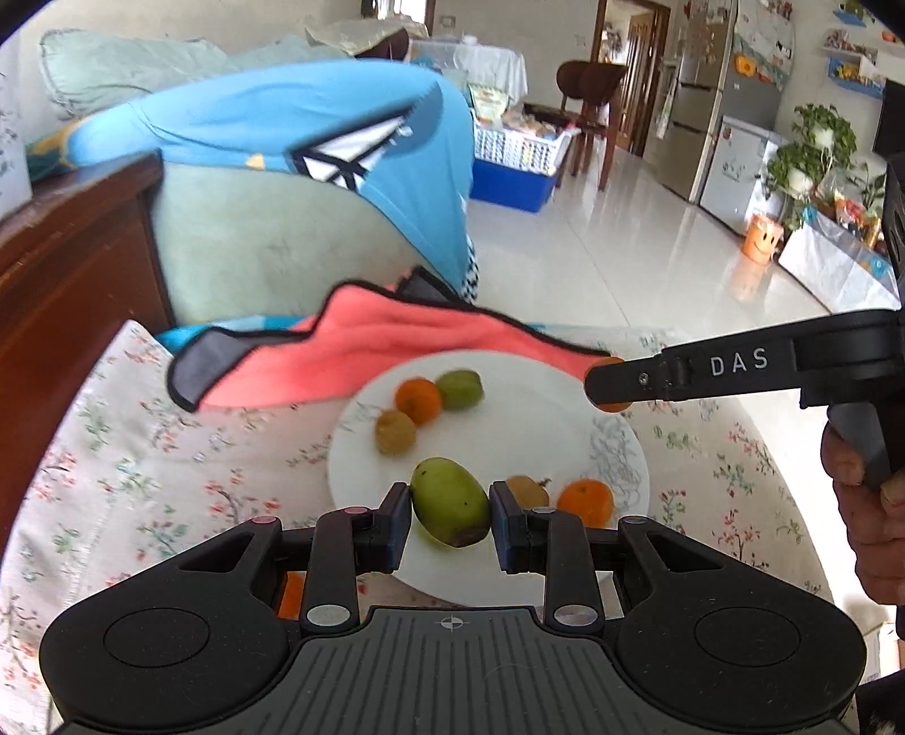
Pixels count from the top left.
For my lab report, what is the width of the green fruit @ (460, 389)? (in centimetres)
3.0
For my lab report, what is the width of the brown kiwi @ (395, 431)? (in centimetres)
2.6
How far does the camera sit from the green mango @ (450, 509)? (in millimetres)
137
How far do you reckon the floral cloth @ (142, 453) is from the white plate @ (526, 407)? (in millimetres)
293
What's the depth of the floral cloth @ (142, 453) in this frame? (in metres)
0.249
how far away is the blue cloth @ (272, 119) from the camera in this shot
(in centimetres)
27.4
